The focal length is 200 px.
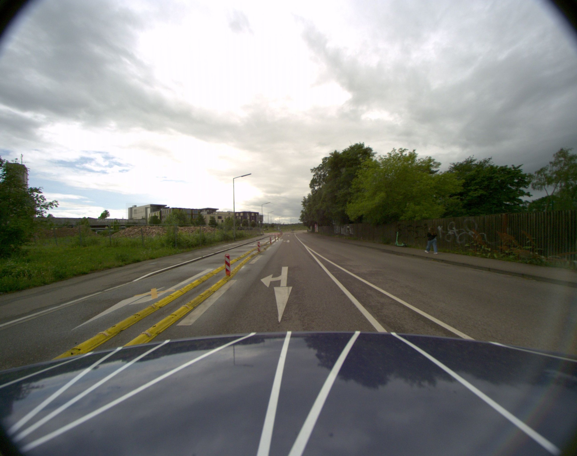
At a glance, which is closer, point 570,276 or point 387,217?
point 570,276

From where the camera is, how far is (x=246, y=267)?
9.20 metres

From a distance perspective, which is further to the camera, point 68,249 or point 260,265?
point 68,249

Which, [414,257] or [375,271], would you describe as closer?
[375,271]

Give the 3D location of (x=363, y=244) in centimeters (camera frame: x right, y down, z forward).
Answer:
(699, 136, 1909)

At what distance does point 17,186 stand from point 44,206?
1.38 metres

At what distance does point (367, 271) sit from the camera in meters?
7.94

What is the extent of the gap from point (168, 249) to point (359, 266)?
40.1 feet

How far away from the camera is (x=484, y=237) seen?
9994 millimetres

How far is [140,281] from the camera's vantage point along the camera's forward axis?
22.6ft

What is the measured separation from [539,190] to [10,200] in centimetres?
8645

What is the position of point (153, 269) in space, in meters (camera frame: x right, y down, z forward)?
(-5.77, 1.68, 8.60)

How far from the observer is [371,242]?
69.5 ft

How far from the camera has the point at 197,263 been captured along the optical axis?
10636mm

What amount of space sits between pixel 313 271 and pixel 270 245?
12592 mm

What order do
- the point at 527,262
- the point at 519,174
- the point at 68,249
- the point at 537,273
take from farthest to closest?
the point at 519,174, the point at 68,249, the point at 527,262, the point at 537,273

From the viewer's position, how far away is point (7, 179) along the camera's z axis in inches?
405

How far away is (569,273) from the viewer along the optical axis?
683cm

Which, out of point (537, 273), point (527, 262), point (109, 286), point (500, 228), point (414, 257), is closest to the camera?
point (109, 286)

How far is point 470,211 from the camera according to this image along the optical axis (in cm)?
4968

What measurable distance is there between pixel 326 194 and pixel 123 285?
75.9 ft

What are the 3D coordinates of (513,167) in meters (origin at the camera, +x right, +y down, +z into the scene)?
(51.05, -14.25, 46.16)

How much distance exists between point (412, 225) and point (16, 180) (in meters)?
23.7
